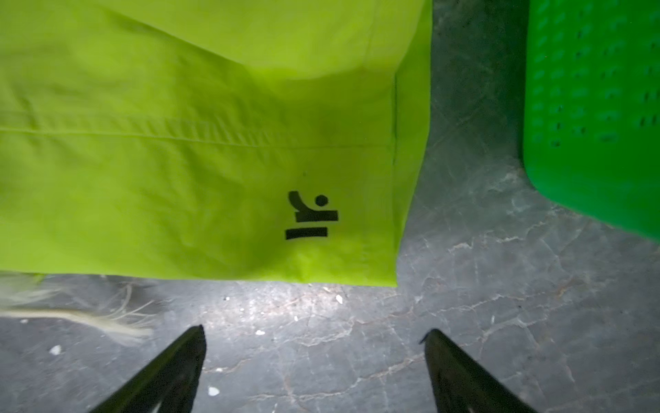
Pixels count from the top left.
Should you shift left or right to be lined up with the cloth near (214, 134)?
My answer: left.
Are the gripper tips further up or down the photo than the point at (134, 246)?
In the photo, the gripper tips appear further down.
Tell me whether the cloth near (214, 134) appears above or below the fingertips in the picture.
In the picture, the cloth near (214, 134) is above the fingertips.
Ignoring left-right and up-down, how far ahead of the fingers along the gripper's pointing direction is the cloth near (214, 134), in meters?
Roughly 0.061 meters ahead of the tips.
